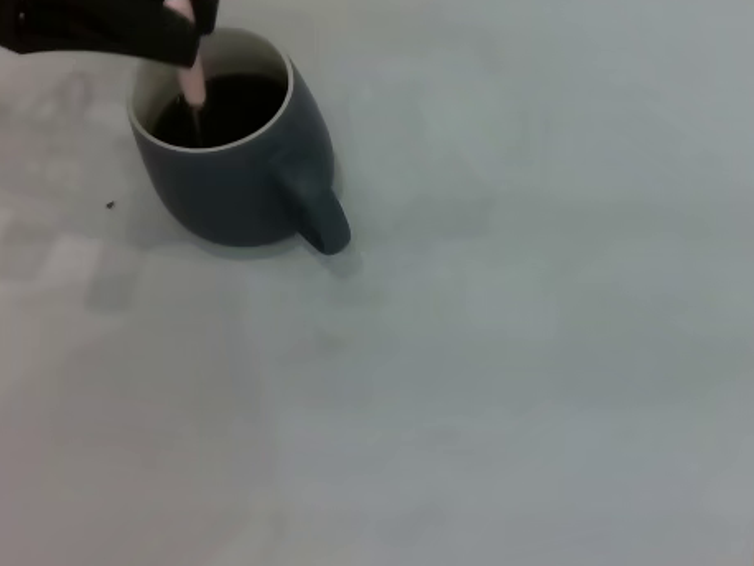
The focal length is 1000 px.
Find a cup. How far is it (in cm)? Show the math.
Pixel: (259, 190)
Opposite edges: (157, 190), (322, 121)
Size in the image = sqrt((322 - 157)^2 + (190 - 121)^2) = 179 px
Actual size: about 9.2 cm
Distance = focal length * actual size / size in the image = 1000 * 9.2 / 179 = 51.4 cm
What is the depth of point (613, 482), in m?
0.483
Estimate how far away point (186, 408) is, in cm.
49.9
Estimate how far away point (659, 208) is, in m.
0.562
